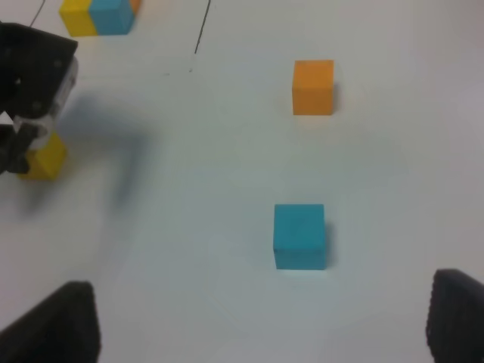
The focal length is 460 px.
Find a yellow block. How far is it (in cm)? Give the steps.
Pixel: (81, 19)
Endpoints: (63, 20), (90, 16)
Apparent span = √((90 - 63)² + (20 - 16)²) = 27 px
Physical span ≈ 3.6 cm
Depth = focal length · physical span / apparent span = 460 · 3.6 / 27 = 61.3 cm
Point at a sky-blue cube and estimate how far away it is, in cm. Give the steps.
Pixel: (299, 234)
Endpoints: (299, 204), (299, 269)
Apparent span = 269 - 204 = 65 px
Physical span ≈ 5.4 cm
Depth = focal length · physical span / apparent span = 460 · 5.4 / 65 = 38.2 cm
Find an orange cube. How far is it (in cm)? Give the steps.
Pixel: (313, 85)
Endpoints: (313, 60), (313, 115)
Apparent span = 115 - 60 = 55 px
Physical span ≈ 5.5 cm
Depth = focal length · physical span / apparent span = 460 · 5.5 / 55 = 46.0 cm
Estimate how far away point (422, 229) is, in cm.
39.5
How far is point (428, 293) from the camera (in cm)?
36.1
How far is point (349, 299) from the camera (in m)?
0.362
